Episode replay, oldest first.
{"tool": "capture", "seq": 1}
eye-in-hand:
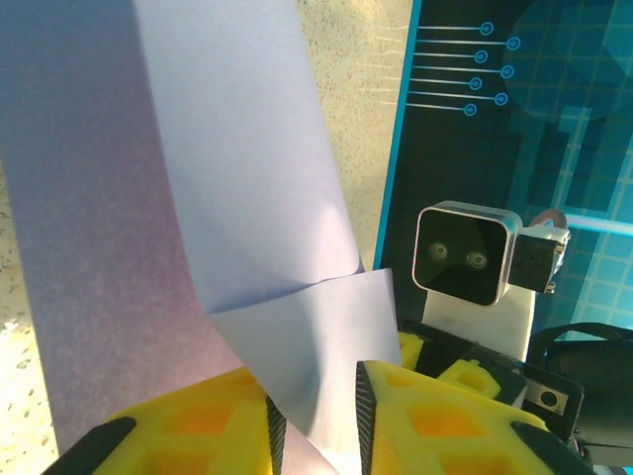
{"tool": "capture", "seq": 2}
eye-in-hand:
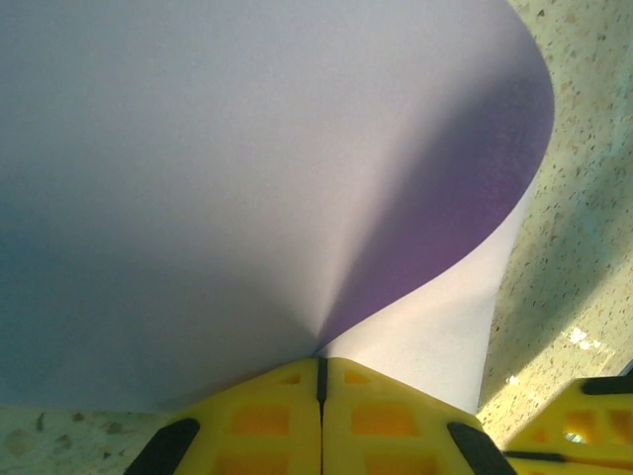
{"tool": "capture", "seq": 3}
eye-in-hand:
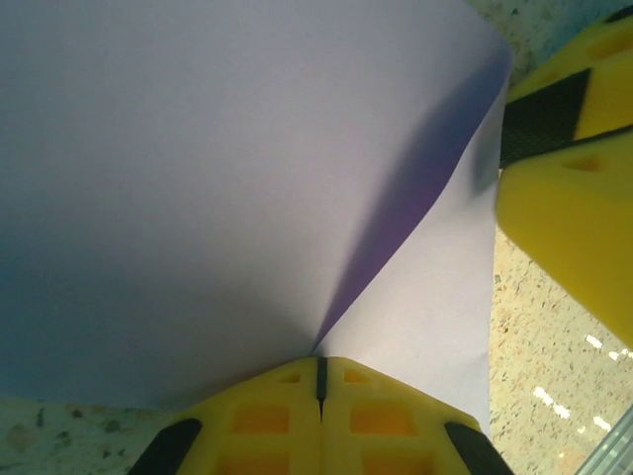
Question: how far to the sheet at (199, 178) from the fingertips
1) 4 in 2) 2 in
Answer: 2)

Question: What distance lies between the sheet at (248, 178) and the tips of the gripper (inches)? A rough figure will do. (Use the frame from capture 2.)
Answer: 2 in

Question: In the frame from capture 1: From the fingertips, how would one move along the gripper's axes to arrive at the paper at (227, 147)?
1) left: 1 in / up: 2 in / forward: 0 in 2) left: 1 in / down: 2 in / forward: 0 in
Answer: 1)

